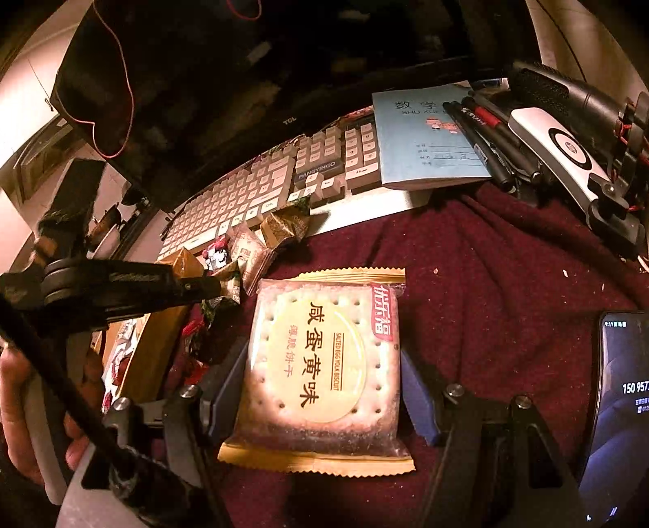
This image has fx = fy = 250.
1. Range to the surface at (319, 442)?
I'd estimate 8.1 centimetres.
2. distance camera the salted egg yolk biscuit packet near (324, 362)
I'd estimate 9.6 centimetres.
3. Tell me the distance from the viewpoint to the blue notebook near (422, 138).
Roughly 18.1 centimetres from the viewpoint.
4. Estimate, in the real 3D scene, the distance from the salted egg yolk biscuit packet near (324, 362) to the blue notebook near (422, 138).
18.8 centimetres or so.
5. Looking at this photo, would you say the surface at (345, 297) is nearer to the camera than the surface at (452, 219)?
Yep
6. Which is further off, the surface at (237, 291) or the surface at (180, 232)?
I'd go with the surface at (180, 232).
